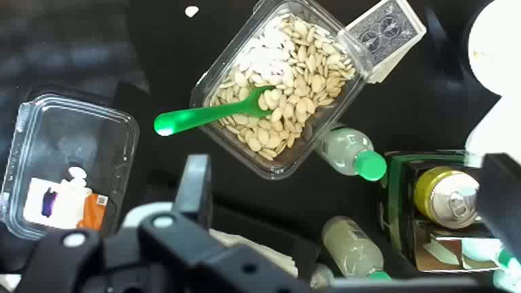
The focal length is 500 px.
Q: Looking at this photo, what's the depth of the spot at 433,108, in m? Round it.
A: Approximately 0.63 metres.
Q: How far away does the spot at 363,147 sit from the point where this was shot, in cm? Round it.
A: Approximately 55 centimetres.
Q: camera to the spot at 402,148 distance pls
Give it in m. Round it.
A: Approximately 0.63 metres.
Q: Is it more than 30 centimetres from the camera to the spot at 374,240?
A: Yes.
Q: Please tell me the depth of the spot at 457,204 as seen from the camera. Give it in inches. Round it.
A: Approximately 20 inches.
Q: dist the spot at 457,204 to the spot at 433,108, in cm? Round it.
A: Approximately 15 centimetres.
